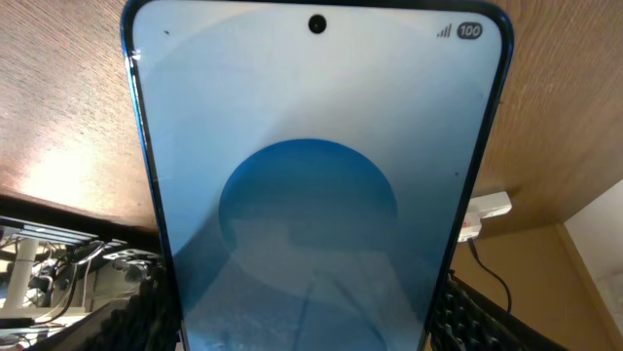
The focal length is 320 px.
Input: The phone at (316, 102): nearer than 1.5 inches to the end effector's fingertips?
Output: no
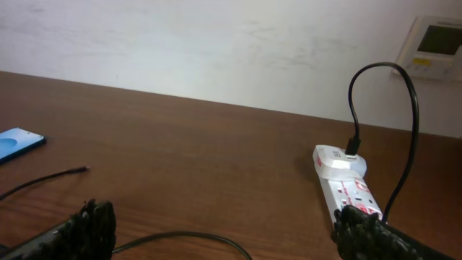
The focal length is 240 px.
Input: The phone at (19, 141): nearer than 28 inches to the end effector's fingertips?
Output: yes
